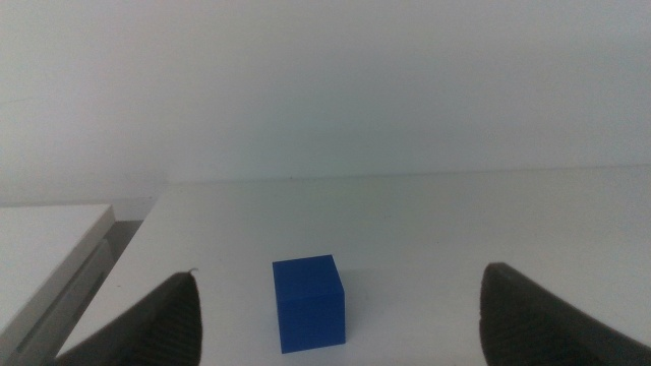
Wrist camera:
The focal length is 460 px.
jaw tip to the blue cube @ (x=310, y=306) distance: 0.218m.
